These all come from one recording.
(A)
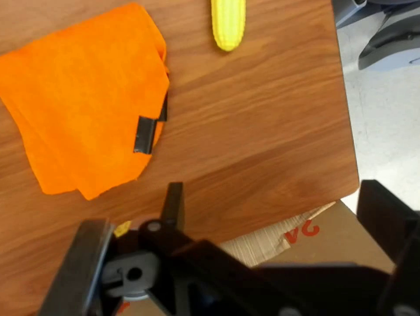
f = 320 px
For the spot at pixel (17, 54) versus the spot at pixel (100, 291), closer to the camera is the spot at pixel (100, 291).
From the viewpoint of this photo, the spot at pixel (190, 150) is 361mm away.
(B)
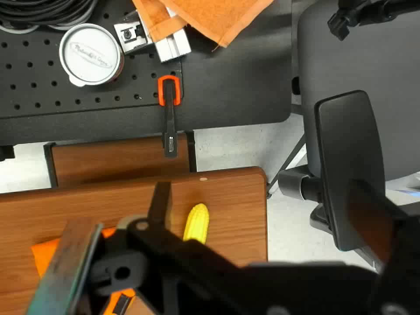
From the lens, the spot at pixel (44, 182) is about 1198mm away.
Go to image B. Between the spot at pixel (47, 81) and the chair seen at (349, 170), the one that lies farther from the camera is the chair seen at (349, 170).
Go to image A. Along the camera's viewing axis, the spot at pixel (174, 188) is 147mm out.
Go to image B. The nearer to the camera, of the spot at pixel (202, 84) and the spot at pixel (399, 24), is the spot at pixel (202, 84).
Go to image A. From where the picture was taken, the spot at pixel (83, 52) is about 302mm away.
